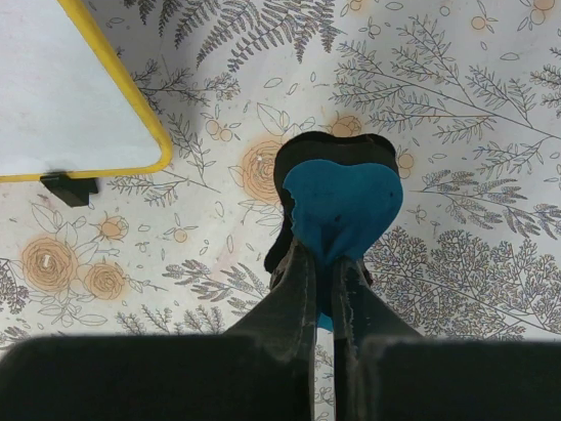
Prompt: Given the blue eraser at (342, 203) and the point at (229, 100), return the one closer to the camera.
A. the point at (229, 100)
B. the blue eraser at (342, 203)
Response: B

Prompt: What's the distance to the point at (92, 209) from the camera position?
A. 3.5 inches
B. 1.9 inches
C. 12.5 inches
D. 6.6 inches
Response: C

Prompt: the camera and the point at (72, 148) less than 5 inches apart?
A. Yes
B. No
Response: B

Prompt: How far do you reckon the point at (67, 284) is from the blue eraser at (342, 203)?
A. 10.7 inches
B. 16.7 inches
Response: A

